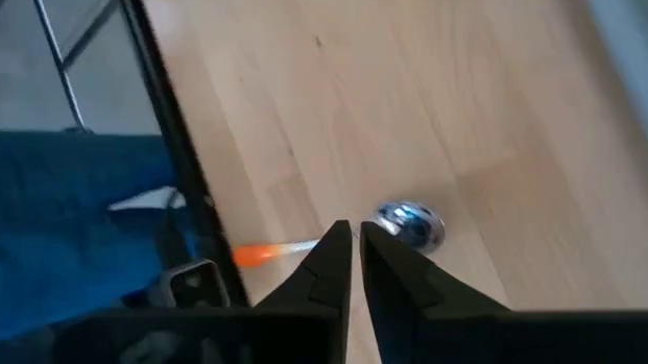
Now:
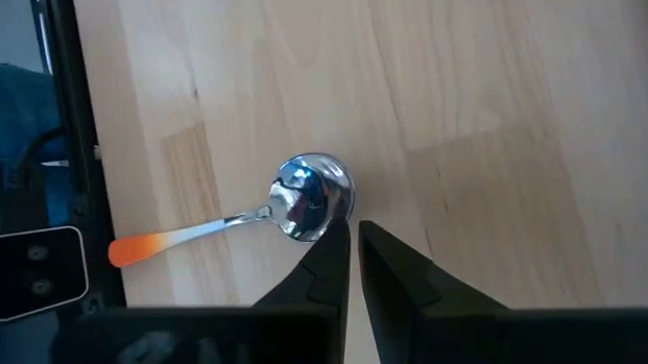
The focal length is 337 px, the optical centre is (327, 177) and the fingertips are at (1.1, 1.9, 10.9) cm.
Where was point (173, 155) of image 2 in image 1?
[280, 199]
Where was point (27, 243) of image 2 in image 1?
[185, 275]
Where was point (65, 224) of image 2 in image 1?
[202, 258]
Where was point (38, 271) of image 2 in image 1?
[197, 294]
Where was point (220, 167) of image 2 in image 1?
[320, 203]
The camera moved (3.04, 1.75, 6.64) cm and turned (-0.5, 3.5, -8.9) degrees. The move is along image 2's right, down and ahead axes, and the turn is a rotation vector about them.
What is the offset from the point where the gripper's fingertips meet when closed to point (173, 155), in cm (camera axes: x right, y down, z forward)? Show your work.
Same point in image 1: (280, 199)
Lens distortion: small
Corrected for the turn = (280, 199) rotated by (0.5, -3.5, 8.9) degrees = (256, 187)
Disparity in x = 256 − 173 = 83 px
Pixels from centre = 256 − 327 = -71 px
Depth = (focal length × move right − pixels from centre × move ahead) / disparity = (337 × 3.04 − (-71) × 6.64) / 83 = (1024.48 − (-471.44)) / 83 = 1495.92 / 83 = 18.0 cm
Right of the camera = (x − centre x) × depth / focal length = (173 − 327) × 18.0 / 337 = -8.2 cm
Down from the camera = (y − centre y) × depth / focal length = (155 − 177) × 18.0 / 337 = -1.2 cm
Offset = (right, down, depth) − fingertips = (-8.2, -1.2, 18.0) − (1.1, 1.9, 10.9) = (-9.3, -3.1, 7.1) cm
If I closed now, would that point be between the fingertips? no
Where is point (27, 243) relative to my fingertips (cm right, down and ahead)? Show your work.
Same point in image 1: (185, 275)
Lens distortion: small
Corrected for the turn = (185, 275) rotated by (0.5, -3.5, 8.9) degrees = (147, 249)
Disparity in x = 147 − 27 = 120 px
Pixels from centre = 147 − 327 = -180 px
Depth = (focal length × move right − pixels from centre × move ahead) / disparity = (337 × 3.04 − (-180) × 6.64) / 120 = (1024.48 − (-1195.2)) / 120 = 2219.68 / 120 = 18.5 cm
Right of the camera ≈ -16.7 cm
Down from the camera ≈ 3.7 cm
Offset = (right, down, depth) − fingertips = (-16.7, 3.7, 18.5) − (1.1, 1.9, 10.9) = (-17.8, 1.8, 7.6) cm
If I closed now, would that point be between the fingertips? no
